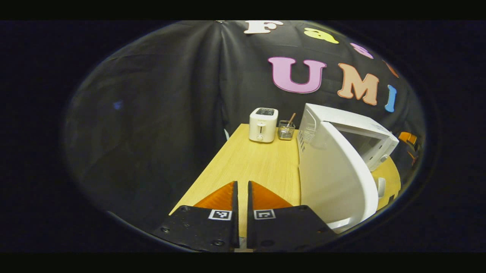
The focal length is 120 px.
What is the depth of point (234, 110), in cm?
81.5
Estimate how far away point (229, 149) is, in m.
0.553
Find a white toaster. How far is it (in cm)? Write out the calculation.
Pixel: (264, 116)
Opposite edges: (249, 123), (276, 126)
Size in the image = √((276 − 249)² + (126 − 123)²) = 27 px
Physical size ≈ 12.7 cm
Depth = focal length × physical size ÷ size in the image = 120 × 12.7 ÷ 27 = 56.4 cm
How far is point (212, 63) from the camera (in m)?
0.588
